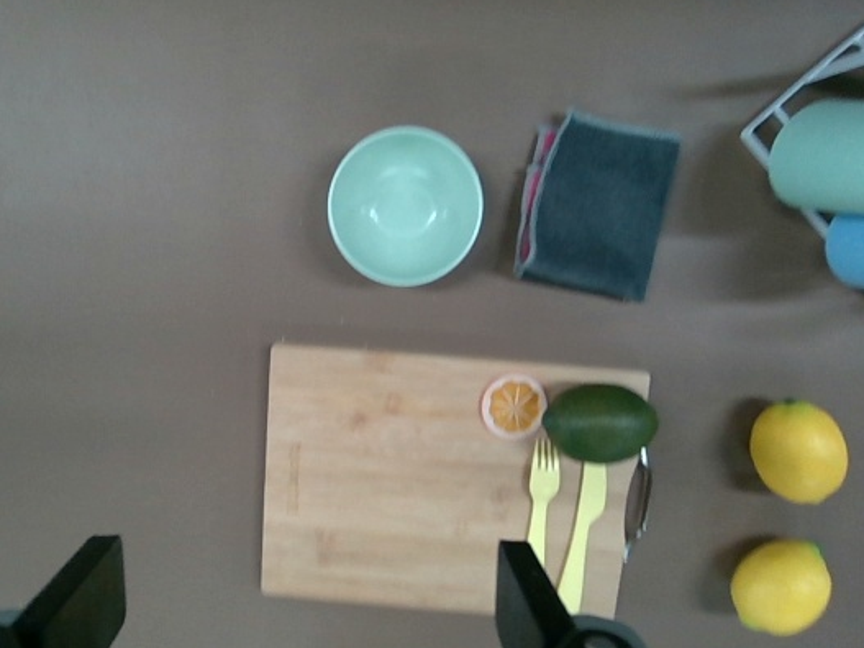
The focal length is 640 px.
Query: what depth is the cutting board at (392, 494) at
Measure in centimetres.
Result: 56.9
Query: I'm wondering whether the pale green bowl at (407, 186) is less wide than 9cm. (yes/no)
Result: No
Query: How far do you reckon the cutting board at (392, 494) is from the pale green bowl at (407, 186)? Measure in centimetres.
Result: 27.0
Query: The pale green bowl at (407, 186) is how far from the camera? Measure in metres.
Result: 0.523
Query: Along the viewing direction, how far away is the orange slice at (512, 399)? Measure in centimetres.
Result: 54.6
